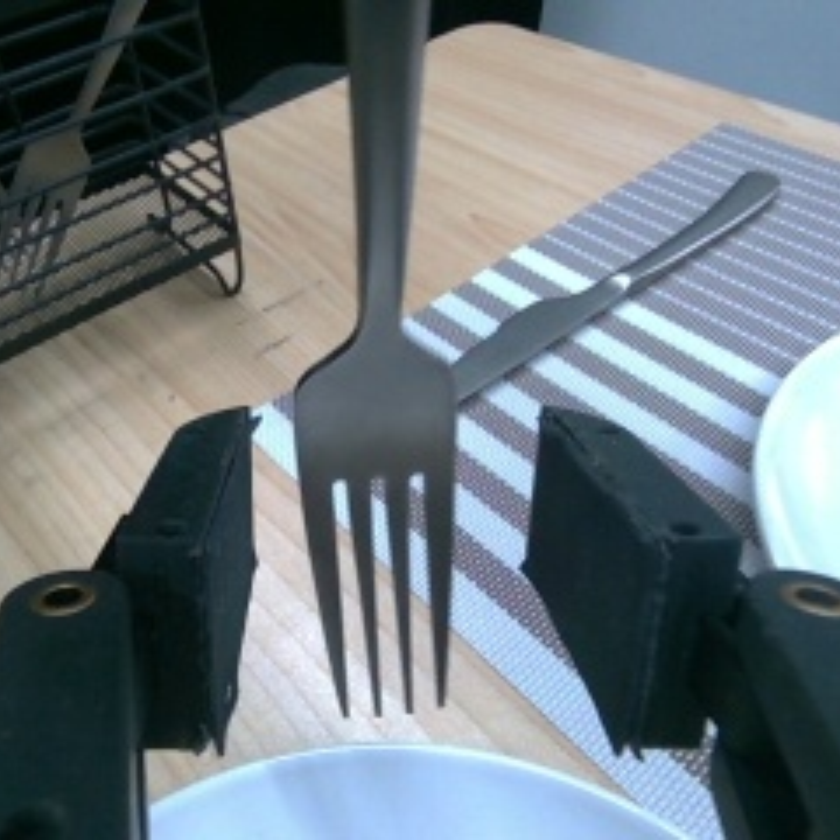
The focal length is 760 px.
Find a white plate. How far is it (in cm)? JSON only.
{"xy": [351, 792], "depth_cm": 16.1}
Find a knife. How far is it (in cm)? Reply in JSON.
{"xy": [558, 316], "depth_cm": 28.3}
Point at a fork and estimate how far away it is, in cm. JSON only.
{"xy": [376, 393], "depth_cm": 8.6}
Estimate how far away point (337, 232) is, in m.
0.342
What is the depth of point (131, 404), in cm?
27.9
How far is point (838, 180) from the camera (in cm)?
33.6
